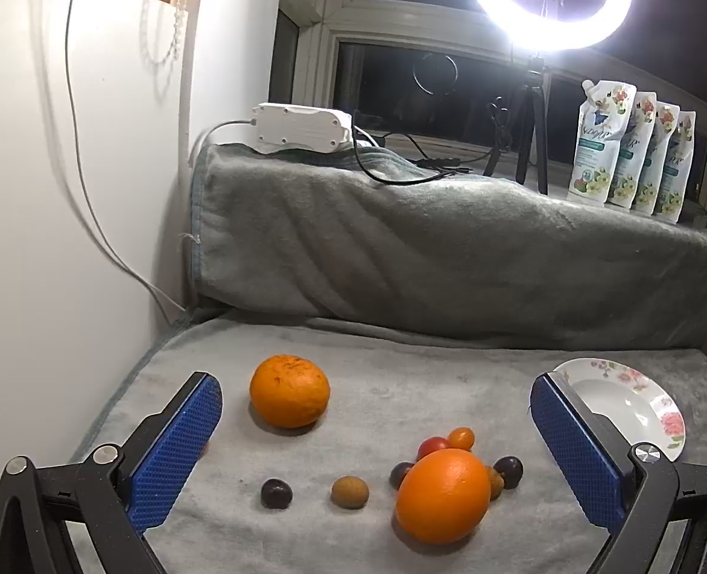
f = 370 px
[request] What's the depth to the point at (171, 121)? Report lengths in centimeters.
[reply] 36.2 centimeters.
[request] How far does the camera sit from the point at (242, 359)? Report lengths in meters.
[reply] 0.395 meters.
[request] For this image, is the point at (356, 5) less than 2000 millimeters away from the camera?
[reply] Yes.
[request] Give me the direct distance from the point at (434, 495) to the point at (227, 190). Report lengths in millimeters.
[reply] 376 millimeters.
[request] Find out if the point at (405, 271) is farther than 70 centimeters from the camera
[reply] No.
